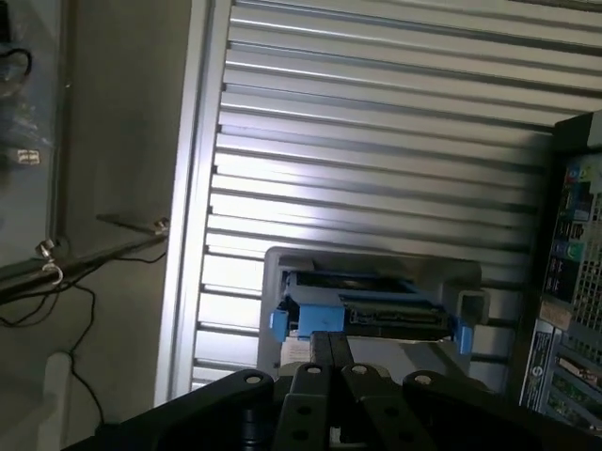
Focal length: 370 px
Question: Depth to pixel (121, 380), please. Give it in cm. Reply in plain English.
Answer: The camera depth at pixel (121, 380) is 122.1 cm.

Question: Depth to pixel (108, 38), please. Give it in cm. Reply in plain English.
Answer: The camera depth at pixel (108, 38) is 111.5 cm.

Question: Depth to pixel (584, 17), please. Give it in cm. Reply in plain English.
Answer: The camera depth at pixel (584, 17) is 34.6 cm.

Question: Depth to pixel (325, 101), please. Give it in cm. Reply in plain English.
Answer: The camera depth at pixel (325, 101) is 35.6 cm.

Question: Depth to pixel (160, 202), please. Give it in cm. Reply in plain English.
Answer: The camera depth at pixel (160, 202) is 115.8 cm.

